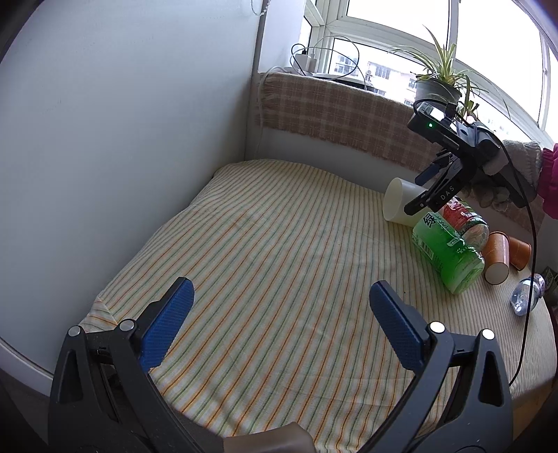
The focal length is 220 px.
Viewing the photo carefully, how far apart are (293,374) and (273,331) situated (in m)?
0.041

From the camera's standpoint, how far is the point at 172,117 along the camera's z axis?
0.788 ft

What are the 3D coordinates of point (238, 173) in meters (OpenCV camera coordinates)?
(-0.076, -0.089, 0.384)

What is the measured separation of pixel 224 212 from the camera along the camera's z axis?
10.77 inches

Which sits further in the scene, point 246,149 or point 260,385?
point 246,149

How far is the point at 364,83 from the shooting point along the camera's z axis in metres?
0.547

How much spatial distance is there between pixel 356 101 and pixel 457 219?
0.971 feet

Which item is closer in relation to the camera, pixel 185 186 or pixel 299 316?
pixel 299 316

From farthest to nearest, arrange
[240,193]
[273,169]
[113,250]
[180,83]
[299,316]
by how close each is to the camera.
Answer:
[273,169], [240,193], [180,83], [113,250], [299,316]

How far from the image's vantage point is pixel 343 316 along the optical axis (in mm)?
183

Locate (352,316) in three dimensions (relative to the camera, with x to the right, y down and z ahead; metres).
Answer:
(0.069, 0.090, 0.182)

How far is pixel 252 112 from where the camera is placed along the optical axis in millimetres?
452

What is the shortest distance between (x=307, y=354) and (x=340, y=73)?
4.120 ft

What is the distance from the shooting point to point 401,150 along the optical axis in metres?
0.390

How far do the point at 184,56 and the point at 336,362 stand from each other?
15.13 inches

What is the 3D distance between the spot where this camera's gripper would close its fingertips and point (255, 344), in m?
0.069

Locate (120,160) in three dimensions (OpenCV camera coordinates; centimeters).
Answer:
(-17.4, -6.7, 18.1)

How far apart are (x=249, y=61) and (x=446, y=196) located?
443mm

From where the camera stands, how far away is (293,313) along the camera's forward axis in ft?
0.589

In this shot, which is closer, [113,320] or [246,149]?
[113,320]

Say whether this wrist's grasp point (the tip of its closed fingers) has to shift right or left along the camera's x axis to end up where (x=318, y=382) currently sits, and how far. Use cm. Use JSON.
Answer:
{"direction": "right", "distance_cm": 3.0}

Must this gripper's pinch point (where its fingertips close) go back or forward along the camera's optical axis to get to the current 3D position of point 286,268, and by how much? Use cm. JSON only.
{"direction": "forward", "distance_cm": 8.9}

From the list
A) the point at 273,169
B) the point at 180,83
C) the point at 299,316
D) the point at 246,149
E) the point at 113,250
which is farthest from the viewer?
the point at 246,149

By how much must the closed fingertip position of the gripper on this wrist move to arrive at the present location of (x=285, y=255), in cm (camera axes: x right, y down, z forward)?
(0.6, 0.3, 10.3)

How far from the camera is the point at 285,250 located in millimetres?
240

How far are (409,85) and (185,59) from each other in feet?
3.854

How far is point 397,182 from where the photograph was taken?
0.309m
